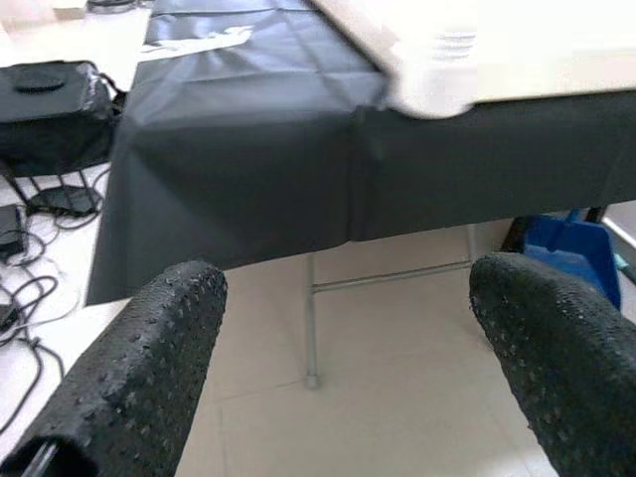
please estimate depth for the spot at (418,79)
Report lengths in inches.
10.9in
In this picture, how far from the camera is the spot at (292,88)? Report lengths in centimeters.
29.9cm
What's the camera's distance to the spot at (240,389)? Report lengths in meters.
0.881m
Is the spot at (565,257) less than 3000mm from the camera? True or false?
True
